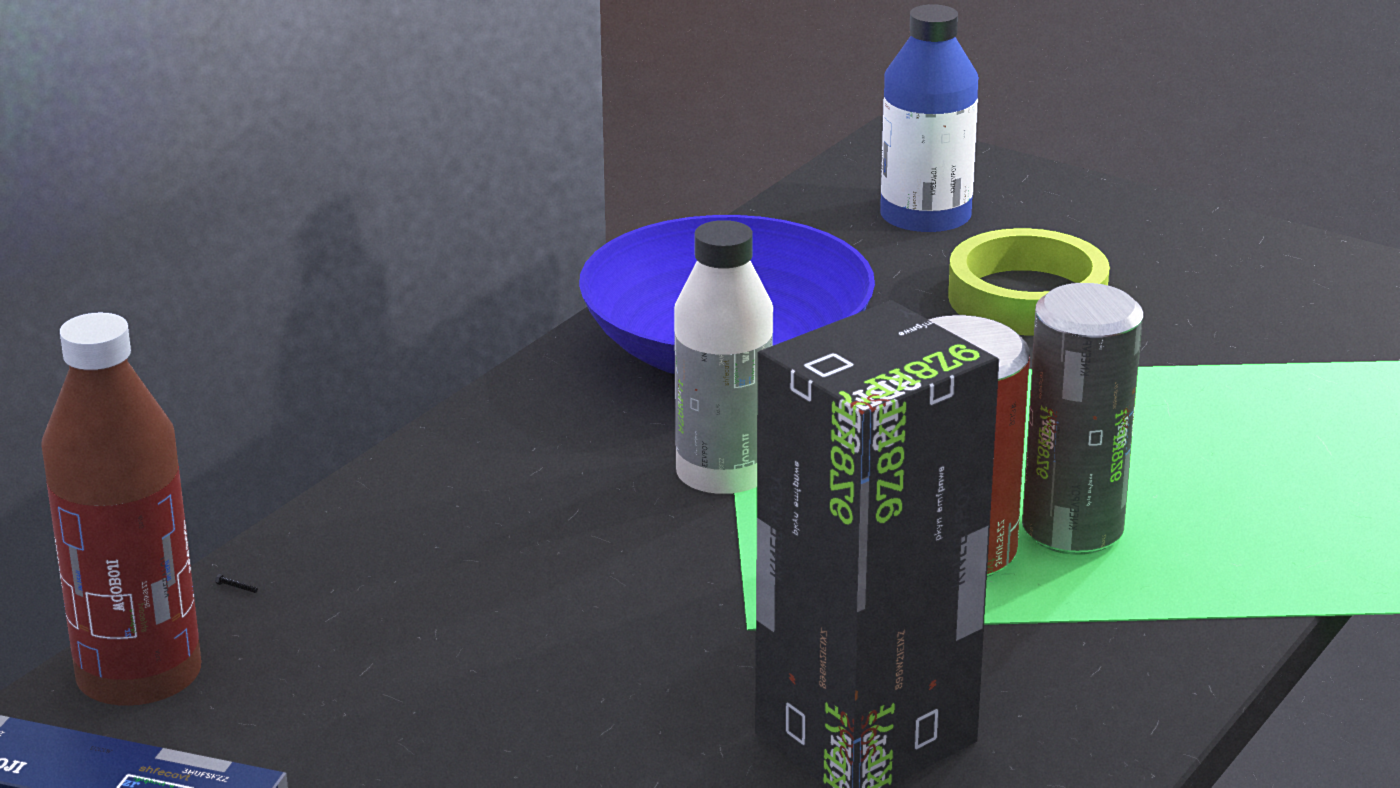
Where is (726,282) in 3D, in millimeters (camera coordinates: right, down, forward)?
(14, -57, 1381)

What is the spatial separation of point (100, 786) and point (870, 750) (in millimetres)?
336

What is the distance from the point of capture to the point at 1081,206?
1742 mm

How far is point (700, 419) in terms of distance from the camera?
141.3 cm

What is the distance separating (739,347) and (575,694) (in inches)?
8.56

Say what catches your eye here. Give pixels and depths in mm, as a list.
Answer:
- can [1081,417]: 1334 mm
- bottle [929,127]: 1674 mm

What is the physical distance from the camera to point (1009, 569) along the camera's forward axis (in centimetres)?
136.6

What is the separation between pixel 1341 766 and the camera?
245.6 centimetres

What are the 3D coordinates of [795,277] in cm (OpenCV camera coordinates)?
(5.7, -7.0, 160.9)

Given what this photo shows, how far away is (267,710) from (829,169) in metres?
0.67

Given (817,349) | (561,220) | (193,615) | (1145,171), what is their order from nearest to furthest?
(817,349), (193,615), (561,220), (1145,171)

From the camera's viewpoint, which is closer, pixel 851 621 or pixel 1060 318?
pixel 851 621

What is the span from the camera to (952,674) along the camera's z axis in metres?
1.21

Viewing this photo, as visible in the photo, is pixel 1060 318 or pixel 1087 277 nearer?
pixel 1060 318

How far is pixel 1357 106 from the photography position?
377.4 centimetres

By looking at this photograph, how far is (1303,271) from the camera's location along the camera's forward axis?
1.66m

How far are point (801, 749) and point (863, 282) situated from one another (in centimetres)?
41.3

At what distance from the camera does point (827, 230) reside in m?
1.71
